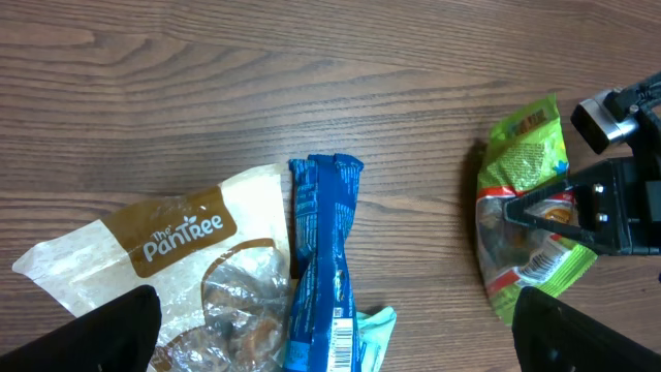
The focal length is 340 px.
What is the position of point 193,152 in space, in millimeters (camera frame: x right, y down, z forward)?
(-111, -28, 267)

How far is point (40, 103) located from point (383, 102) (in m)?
0.270

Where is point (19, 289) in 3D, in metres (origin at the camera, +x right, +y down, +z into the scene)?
(-0.221, 0.072, 0.234)

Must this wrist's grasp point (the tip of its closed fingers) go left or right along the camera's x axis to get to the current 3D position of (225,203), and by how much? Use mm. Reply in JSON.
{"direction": "left", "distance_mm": 74}

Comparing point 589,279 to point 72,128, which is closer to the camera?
point 72,128

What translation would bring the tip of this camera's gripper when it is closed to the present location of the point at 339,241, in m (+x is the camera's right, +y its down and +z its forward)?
(0.006, 0.005, 0.147)

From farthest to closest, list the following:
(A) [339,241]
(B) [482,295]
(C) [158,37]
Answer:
(B) [482,295] > (C) [158,37] > (A) [339,241]

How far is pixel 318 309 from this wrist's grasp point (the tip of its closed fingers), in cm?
14.0

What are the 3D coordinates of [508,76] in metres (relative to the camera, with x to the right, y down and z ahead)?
(0.181, -0.113, 0.342)

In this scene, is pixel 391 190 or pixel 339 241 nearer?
pixel 339 241

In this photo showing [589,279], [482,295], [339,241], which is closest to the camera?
[339,241]

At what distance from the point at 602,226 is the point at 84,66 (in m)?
0.396

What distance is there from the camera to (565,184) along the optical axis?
249mm

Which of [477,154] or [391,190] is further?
[477,154]

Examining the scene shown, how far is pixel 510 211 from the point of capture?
0.277 metres

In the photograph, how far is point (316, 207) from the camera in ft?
0.820

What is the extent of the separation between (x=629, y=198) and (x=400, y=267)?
6.81 inches

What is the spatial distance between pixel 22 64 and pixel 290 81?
19.7 cm

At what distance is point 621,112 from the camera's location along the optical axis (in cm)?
24.6

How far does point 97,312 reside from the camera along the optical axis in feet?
0.248

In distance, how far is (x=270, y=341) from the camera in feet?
0.816

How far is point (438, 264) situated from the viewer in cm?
31.2

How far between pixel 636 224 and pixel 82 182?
39.4 cm

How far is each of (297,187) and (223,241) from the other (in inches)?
2.72

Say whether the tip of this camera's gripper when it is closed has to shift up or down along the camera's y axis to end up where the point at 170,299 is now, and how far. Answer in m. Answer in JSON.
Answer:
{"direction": "down", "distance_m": 0.040}

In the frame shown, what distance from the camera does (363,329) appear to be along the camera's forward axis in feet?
0.887

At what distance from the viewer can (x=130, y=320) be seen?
8.2 cm
